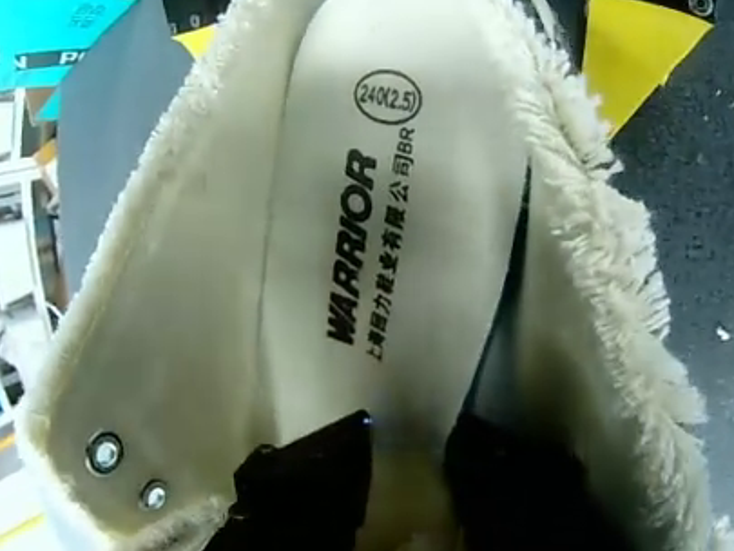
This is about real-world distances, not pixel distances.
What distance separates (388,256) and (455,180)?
0.078 ft

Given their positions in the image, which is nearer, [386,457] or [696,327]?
[696,327]

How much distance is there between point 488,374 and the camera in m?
0.087

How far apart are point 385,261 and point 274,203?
3.4 centimetres

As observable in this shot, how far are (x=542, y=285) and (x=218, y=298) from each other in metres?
0.077

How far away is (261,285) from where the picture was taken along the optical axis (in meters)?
0.103

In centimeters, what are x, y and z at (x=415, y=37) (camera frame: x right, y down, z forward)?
(1.0, -5.3, 7.3)

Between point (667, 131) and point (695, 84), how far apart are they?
0.050ft

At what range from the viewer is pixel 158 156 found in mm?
71

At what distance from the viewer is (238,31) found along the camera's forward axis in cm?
7.2

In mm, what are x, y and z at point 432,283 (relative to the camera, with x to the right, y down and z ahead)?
(15, 2, 87)

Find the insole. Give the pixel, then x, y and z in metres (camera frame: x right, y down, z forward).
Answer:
(399, 232), at (0.007, -0.010, 0.087)

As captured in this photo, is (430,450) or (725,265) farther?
(430,450)

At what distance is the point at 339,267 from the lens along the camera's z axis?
0.095 meters

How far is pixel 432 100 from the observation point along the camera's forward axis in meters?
0.076

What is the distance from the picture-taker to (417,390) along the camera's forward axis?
0.311 feet

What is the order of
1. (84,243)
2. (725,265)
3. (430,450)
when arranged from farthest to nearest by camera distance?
(84,243), (430,450), (725,265)

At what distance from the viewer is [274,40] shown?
0.079 m
